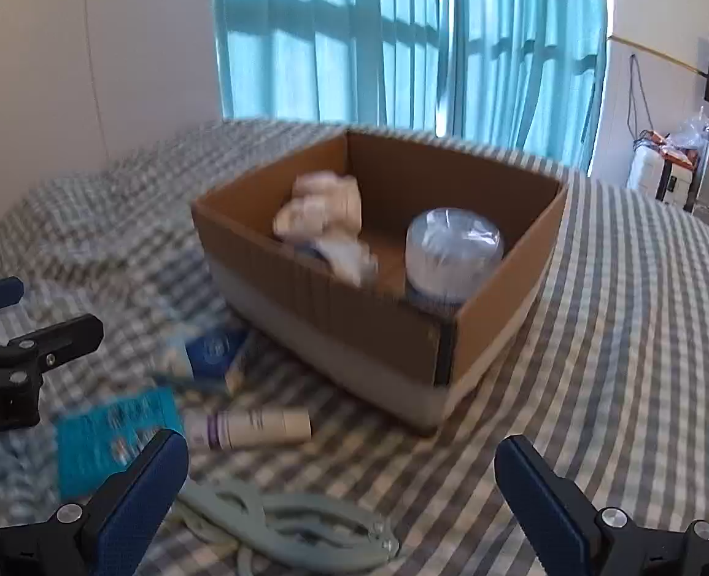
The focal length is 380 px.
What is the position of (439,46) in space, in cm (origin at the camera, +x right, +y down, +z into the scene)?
(49.2, -139.7, 182.3)

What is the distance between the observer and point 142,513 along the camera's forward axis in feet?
0.217

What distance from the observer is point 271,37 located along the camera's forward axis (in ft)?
3.163

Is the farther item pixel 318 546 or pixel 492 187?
pixel 492 187

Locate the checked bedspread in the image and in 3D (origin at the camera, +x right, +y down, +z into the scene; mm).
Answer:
(650, 375), at (220, 57, 211)

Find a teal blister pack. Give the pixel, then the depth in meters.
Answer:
(110, 443), 0.183 meters

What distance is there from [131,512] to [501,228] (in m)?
0.313

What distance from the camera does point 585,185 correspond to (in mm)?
457

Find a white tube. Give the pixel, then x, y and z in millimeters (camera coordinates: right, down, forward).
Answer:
(251, 427), at (-62, 84, 212)

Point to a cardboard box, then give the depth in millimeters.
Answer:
(344,307), 185 millimeters

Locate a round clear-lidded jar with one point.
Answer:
[454,252]

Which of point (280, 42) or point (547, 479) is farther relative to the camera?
point (280, 42)

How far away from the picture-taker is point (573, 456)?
0.177 meters

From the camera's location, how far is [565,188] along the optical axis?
0.782 feet

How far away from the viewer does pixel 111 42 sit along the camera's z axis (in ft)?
1.743

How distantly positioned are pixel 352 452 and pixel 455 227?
0.512ft

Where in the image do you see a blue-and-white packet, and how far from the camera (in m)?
[215, 350], 0.251 m

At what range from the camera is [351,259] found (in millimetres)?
265

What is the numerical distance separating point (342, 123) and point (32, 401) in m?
0.747

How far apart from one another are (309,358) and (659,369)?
0.869ft

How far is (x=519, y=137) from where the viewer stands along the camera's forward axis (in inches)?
79.07

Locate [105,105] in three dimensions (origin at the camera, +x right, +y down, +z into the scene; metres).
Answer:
(-0.499, -0.391, 0.588)

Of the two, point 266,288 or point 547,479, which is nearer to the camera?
point 547,479
